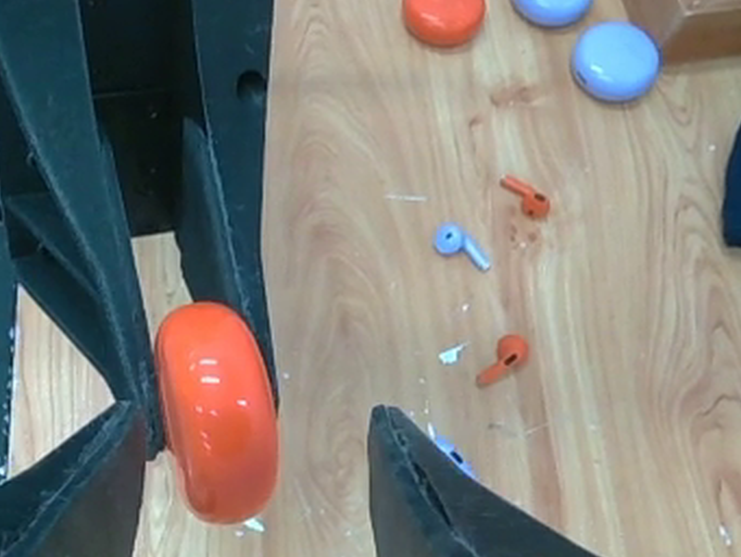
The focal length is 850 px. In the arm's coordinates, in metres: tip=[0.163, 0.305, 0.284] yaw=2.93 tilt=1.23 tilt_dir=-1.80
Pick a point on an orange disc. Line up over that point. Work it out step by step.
Orange disc: pixel (214, 377)
Going straight down, the gripper lands at: (252, 453)
Offset right in the image ≈ -0.008 m
Offset up in the image ≈ 0.015 m
Image right, in the arm's axes = (cos(yaw), sin(yaw)) = (cos(2.93), sin(2.93)) = (-0.978, 0.210)
Image up, in the arm's axes = (-sin(yaw), cos(yaw)) = (-0.210, -0.978)
Move = offset right · image right + offset up · image up = -0.008 · (-0.978, 0.210) + 0.015 · (-0.210, -0.978) = (0.005, -0.016) m
New position = tip + move = (0.163, 0.305) + (0.005, -0.016) = (0.168, 0.289) m
Distance to move = √(0.005² + (-0.016)²) = 0.017 m
Lined up before moving (within 0.02 m)? 0.017 < 0.02, so yes
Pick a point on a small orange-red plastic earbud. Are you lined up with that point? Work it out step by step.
Small orange-red plastic earbud: pixel (511, 349)
Going straight down, the gripper lands at: (252, 453)
Offset right in the image ≈ 0.135 m
Offset up in the image ≈ 0.106 m
Image right, in the arm's axes = (cos(yaw), sin(yaw)) = (cos(2.93), sin(2.93)) = (-0.978, 0.210)
Image up, in the arm's axes = (-sin(yaw), cos(yaw)) = (-0.210, -0.978)
Move = offset right · image right + offset up · image up = 0.135 · (-0.978, 0.210) + 0.106 · (-0.210, -0.978) = (-0.154, -0.075) m
New position = tip + move = (0.163, 0.305) + (-0.154, -0.075) = (0.009, 0.230) m
Distance to move = √((-0.154)² + (-0.075)²) = 0.171 m
Lined up (within 0.02 m)? 0.171 ≥ 0.02, so no
